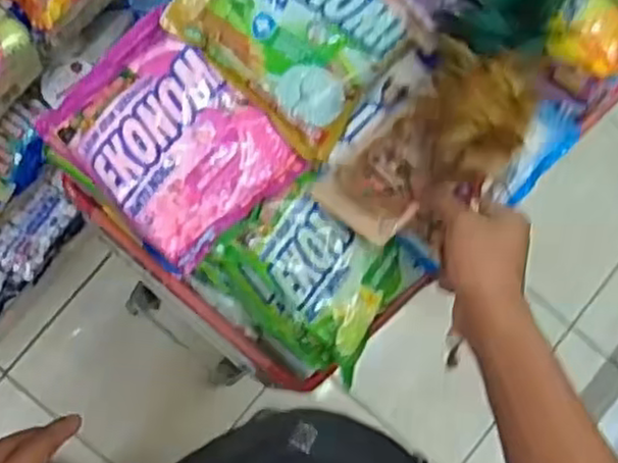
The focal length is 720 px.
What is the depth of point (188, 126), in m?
0.58
